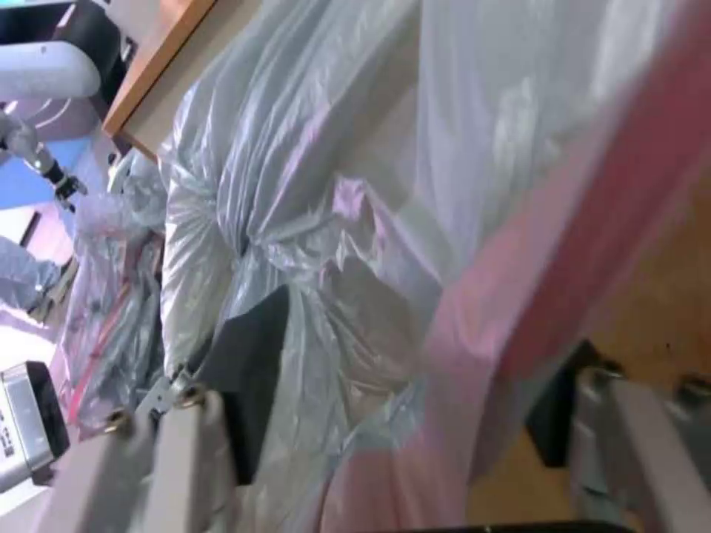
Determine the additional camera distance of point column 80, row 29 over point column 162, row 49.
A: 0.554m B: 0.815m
B
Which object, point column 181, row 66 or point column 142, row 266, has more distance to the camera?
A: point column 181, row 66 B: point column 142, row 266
B
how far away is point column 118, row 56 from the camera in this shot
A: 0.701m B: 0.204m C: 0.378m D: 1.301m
D
